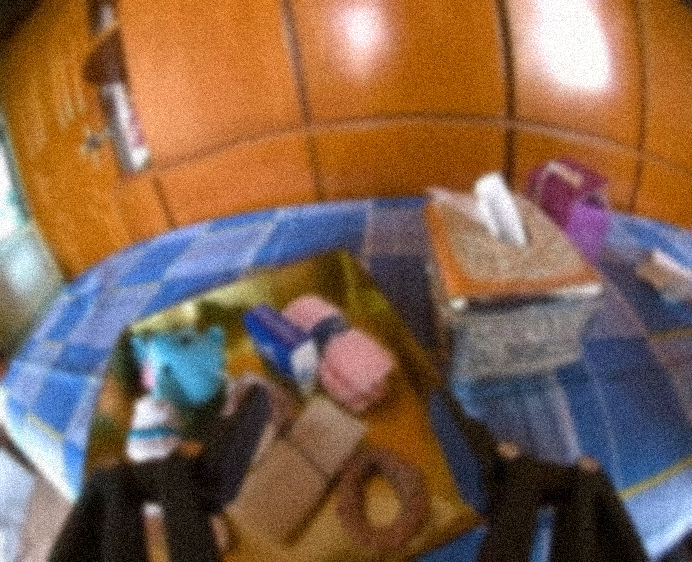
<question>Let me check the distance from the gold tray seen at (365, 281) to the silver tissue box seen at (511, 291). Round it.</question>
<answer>14 cm</answer>
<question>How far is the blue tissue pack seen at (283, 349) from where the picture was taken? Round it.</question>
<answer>21 cm</answer>
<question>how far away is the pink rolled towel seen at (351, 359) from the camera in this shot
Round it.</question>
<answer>21 cm</answer>
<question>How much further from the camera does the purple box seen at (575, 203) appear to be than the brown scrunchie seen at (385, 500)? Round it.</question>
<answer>6 cm</answer>
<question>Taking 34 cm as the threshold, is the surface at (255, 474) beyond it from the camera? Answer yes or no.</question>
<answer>No</answer>
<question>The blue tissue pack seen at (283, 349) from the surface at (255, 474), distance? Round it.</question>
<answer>9 cm</answer>
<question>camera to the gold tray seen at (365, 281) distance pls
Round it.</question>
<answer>28 cm</answer>
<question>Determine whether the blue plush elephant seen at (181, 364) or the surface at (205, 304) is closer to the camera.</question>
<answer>The blue plush elephant seen at (181, 364)</answer>
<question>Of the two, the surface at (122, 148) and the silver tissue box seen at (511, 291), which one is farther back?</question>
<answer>The surface at (122, 148)</answer>
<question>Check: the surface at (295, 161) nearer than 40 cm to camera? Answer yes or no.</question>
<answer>No</answer>
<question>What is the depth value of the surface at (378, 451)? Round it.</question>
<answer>16 cm</answer>
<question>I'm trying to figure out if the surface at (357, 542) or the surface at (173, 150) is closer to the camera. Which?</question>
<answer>The surface at (357, 542)</answer>
